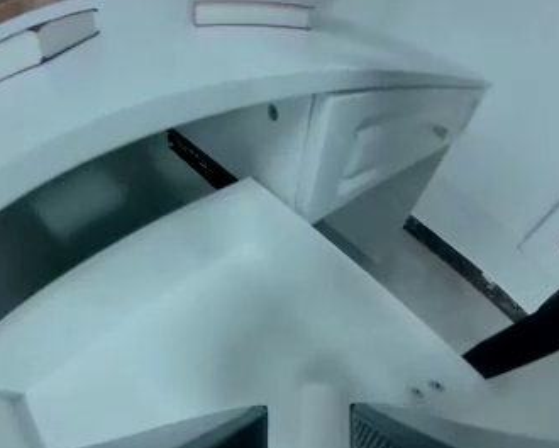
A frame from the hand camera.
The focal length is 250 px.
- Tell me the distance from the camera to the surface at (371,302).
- 18.2 centimetres.
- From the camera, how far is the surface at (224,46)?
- 18.9 centimetres.
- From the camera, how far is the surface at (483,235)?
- 84.6 centimetres.
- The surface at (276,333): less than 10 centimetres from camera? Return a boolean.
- False
